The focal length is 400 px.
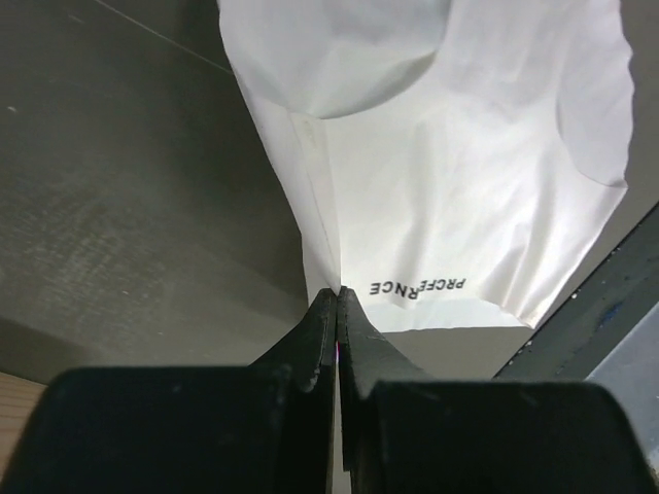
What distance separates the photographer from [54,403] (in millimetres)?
33

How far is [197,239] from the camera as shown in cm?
18.0

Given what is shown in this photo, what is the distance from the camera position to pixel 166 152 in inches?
6.27

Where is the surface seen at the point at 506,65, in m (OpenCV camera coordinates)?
(0.088, -0.094, 0.206)

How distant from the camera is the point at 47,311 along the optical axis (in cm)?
16.7

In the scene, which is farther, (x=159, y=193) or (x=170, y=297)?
(x=170, y=297)

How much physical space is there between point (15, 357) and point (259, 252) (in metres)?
0.113

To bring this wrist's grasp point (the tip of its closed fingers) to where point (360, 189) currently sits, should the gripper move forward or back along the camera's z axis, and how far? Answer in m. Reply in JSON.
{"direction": "forward", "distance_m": 0.054}

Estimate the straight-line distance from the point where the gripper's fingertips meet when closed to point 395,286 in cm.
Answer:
10.0

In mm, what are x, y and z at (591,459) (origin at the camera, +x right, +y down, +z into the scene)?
(19, 16, 29)

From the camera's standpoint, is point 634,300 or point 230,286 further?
point 634,300

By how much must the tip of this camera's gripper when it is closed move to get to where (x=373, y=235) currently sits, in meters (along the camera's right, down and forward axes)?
(0.020, -0.026, 0.069)

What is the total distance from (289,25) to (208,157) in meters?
0.061

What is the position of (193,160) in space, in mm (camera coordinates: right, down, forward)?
(-58, -36, 165)

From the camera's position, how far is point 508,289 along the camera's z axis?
0.289 metres

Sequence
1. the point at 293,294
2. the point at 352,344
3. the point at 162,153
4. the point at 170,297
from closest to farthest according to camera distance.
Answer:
the point at 352,344
the point at 162,153
the point at 170,297
the point at 293,294

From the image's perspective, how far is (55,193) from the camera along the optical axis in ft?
0.492

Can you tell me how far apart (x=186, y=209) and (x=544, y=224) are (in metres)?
0.230

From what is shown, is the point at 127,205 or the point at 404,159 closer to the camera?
the point at 127,205

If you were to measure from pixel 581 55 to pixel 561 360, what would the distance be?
260 millimetres

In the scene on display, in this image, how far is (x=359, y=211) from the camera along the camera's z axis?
8.20 inches

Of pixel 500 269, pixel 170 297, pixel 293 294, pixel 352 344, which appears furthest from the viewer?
pixel 500 269

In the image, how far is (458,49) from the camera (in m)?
0.191

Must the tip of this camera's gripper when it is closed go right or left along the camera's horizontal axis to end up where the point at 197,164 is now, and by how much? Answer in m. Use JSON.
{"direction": "left", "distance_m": 0.058}

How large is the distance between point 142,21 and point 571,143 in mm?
244

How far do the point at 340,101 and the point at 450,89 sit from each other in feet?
0.197

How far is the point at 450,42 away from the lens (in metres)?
0.188
